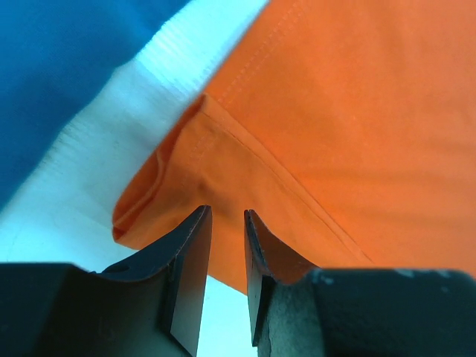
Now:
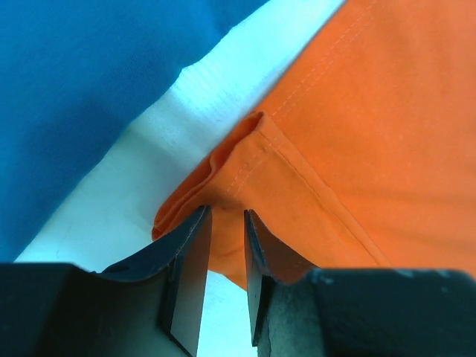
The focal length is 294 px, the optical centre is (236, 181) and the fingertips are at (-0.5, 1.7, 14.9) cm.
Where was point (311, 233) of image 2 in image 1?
[273, 215]
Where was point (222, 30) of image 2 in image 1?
[154, 26]
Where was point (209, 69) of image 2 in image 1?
[144, 66]
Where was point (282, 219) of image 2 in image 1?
[242, 202]
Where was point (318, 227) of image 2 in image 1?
[281, 209]
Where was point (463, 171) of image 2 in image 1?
[420, 148]
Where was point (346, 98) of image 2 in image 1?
[295, 80]
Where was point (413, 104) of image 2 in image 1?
[366, 83]
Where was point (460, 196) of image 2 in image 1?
[419, 173]
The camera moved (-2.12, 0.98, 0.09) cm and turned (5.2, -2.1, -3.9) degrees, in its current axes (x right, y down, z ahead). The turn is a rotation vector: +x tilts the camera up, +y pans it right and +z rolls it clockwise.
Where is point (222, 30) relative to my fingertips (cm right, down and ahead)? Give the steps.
In image 1: (154, 26)
Lens distortion: small
Without the rotation = (154, 26) rotated by (-5.2, 2.1, 3.9) degrees = (178, 55)
Parallax in x = 178 - 222 = -44 px
Pixels from centre = 178 - 236 = -58 px
Depth = (focal length * move right - pixels from centre * move ahead) / parallax = (294 * (-2.12) - (-58) * 0.09) / (-44) = (-623.28 - (-5.22)) / (-44) = -618.06 / (-44) = 14.0 cm
Right of the camera = (x - centre x) * depth / focal length = (222 - 236) * 14.0 / 294 = -0.7 cm
Down from the camera = (y - centre y) * depth / focal length = (30 - 181) * 14.0 / 294 = -7.2 cm
From the fingertips = (right, down, depth) - fingertips = (-0.7, -7.2, 14.0) - (-0.5, 1.7, 14.9) = (-0.2, -8.9, -0.9) cm
Between the fingers? no
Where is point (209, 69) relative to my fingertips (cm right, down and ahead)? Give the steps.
In image 1: (144, 66)
Lens distortion: small
Without the rotation = (144, 66) rotated by (-5.2, 2.1, 3.9) degrees = (165, 91)
Parallax in x = 165 - 209 = -44 px
Pixels from centre = 165 - 236 = -71 px
Depth = (focal length * move right - pixels from centre * move ahead) / parallax = (294 * (-2.12) - (-71) * 0.09) / (-44) = (-623.28 - (-6.39)) / (-44) = -616.89 / (-44) = 14.0 cm
Right of the camera = (x - centre x) * depth / focal length = (209 - 236) * 14.0 / 294 = -1.3 cm
Down from the camera = (y - centre y) * depth / focal length = (69 - 181) * 14.0 / 294 = -5.3 cm
From the fingertips = (right, down, depth) - fingertips = (-1.3, -5.3, 14.0) - (-0.5, 1.7, 14.9) = (-0.8, -7.0, -0.9) cm
Between the fingers? no
